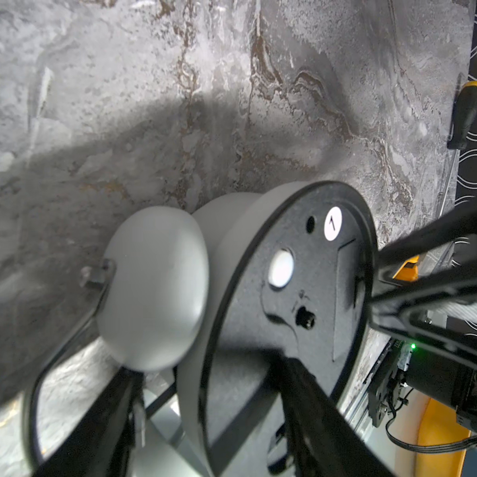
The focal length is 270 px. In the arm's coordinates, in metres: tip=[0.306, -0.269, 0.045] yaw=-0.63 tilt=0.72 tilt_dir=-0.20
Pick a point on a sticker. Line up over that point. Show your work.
Sticker: at (333, 223)
Going straight down, the gripper lands at: (214, 376)
Offset right in the picture ~ 0.045 m
Offset up in the picture ~ 0.049 m
Picture right, in the arm's axes = (cos(yaw), sin(yaw)) = (cos(-0.63), sin(-0.63)) = (0.808, -0.589)
Picture up, in the arm's axes = (-sin(yaw), cos(yaw)) = (0.589, 0.808)
Move = offset right * picture right + offset up * picture up = 0.045 * (0.808, -0.589) + 0.049 * (0.589, 0.808) = (0.065, 0.013) m
New position = tip + move = (0.306, -0.269) + (0.065, 0.013) = (0.371, -0.256) m
Distance to move = sqrt(0.065**2 + 0.013**2) = 0.066 m
Already lined up (within 0.02 m)? 0.066 >= 0.02, so no
